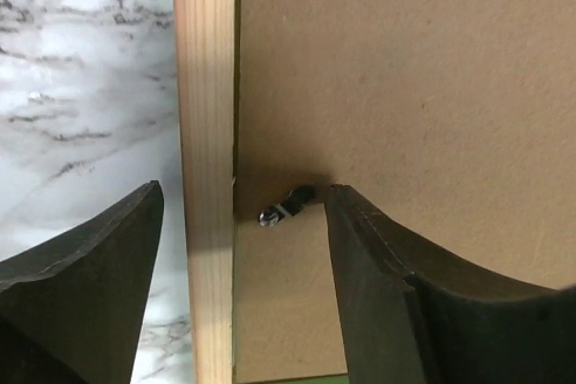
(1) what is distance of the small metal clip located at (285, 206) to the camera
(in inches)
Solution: 6.5 inches
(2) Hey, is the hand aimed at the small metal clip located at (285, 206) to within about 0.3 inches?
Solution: No
